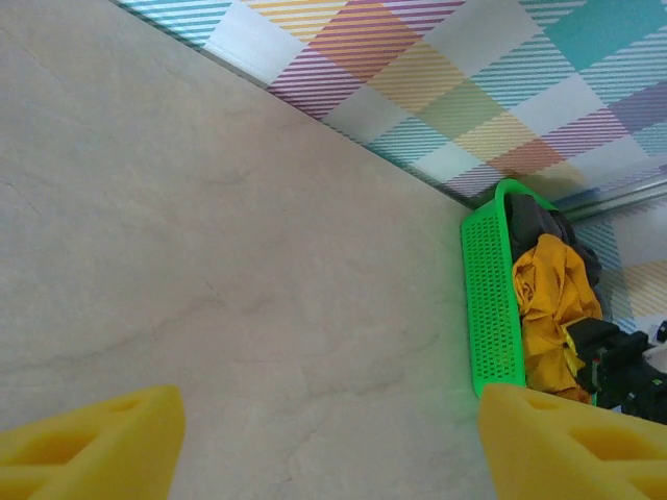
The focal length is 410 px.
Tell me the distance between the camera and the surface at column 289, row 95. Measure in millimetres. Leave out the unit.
520

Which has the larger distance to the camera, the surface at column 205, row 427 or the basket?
basket

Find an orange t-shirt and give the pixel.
column 547, row 302

